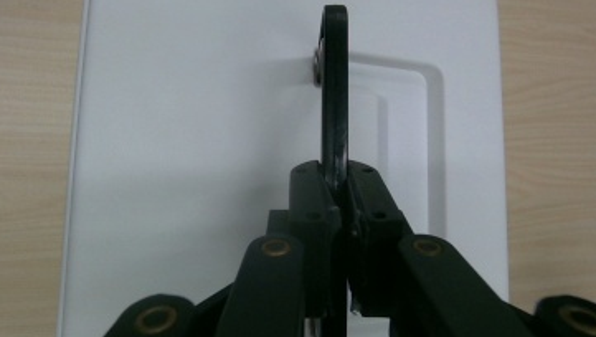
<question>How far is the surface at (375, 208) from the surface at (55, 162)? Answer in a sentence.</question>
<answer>The direct distance between the surface at (375, 208) and the surface at (55, 162) works out to 27.6 cm.</answer>
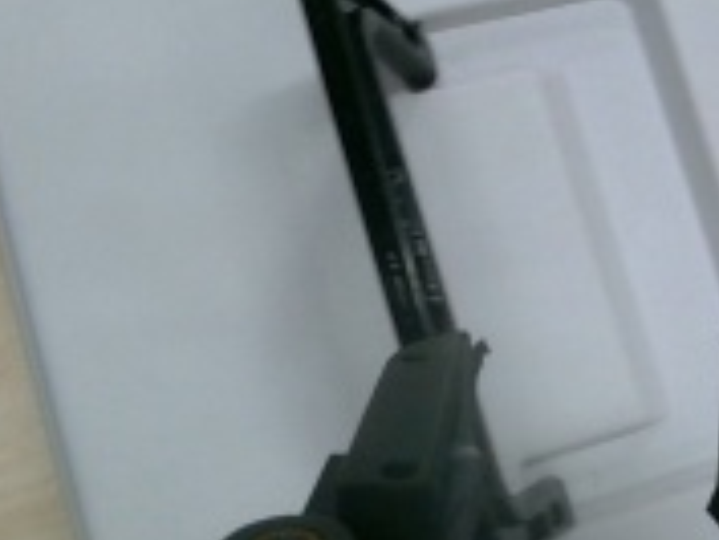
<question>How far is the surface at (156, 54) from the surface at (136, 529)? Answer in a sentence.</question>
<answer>The direct distance between the surface at (156, 54) and the surface at (136, 529) works out to 10.0 cm.</answer>
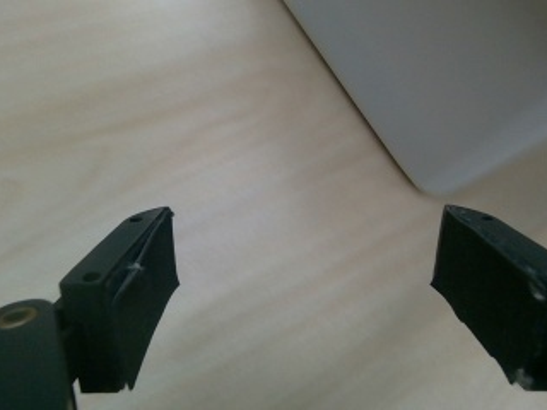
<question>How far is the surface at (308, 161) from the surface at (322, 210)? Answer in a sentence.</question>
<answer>The direct distance between the surface at (308, 161) and the surface at (322, 210) works out to 2.9 cm.</answer>
